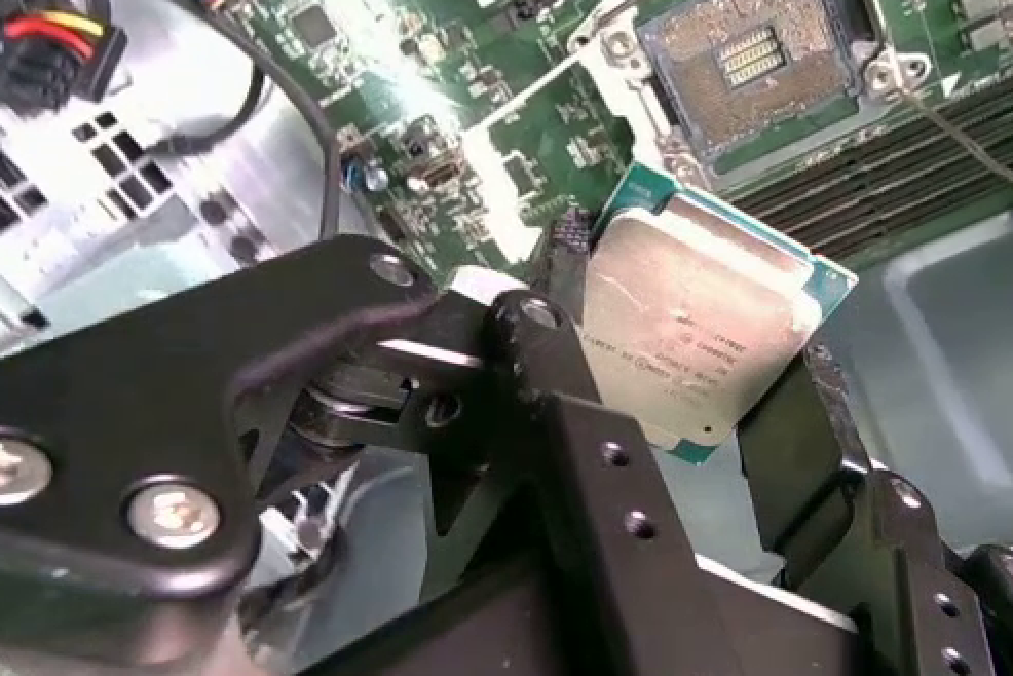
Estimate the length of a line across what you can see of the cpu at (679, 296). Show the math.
True span ≈ 4.5 cm
Opposite edges: (597, 227), (776, 378)
Span in pixels = √((776 - 597)² + (378 - 227)²) = 234 px
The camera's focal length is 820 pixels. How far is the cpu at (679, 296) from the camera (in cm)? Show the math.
Depth = focal length · true span / span in pixels = 820 · 4.5 / 234 = 15.8 cm
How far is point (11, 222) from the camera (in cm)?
23.0
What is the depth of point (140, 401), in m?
0.070
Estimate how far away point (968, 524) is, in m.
0.202
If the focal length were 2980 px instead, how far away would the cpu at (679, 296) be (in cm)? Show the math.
Depth = focal length · true span / span in pixels = 2980 · 4.5 / 234 = 57.3 cm
